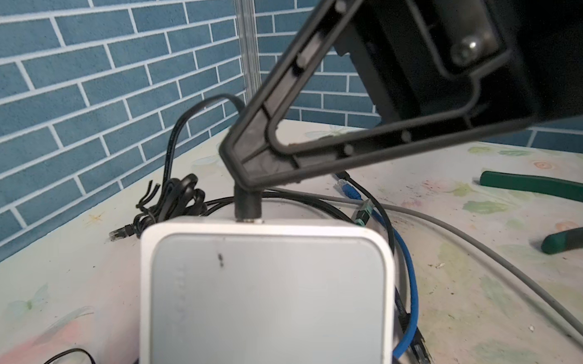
depth to the black plug seen at (x=248, y=205): 8 cm.
the switch seen at (x=264, y=313) distance to camera: 7 cm.
pixel (x=533, y=193)/pixel (x=301, y=11) closer to camera: Pixel (x=533, y=193).
pixel (x=293, y=322) depth: 7 cm.
pixel (x=49, y=95) depth from viewpoint: 38 cm.
farther item, pixel (x=524, y=244) vs pixel (x=567, y=345): Pixel (x=524, y=244).
depth reading for pixel (x=478, y=80): 8 cm.
real distance the switch seen at (x=264, y=313) to pixel (x=524, y=244): 37 cm.
